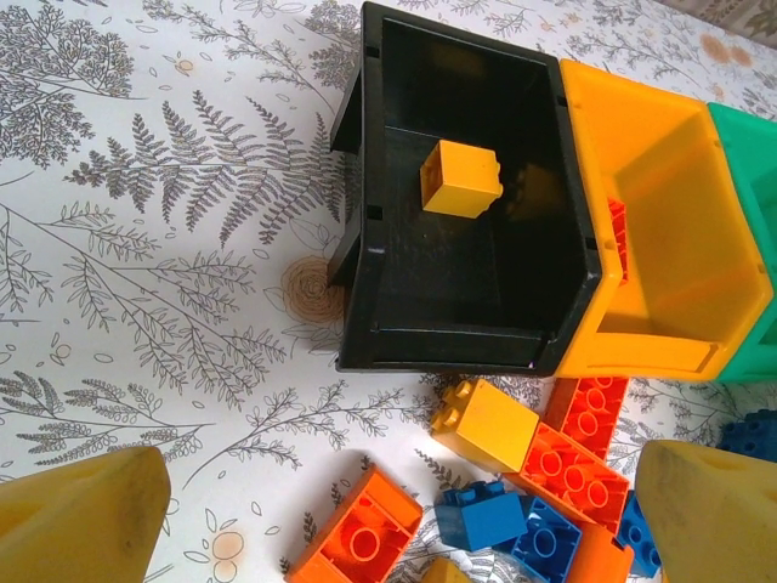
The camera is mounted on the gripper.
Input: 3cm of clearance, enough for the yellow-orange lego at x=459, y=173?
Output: no
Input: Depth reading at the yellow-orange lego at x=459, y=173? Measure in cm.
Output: about 28.0cm
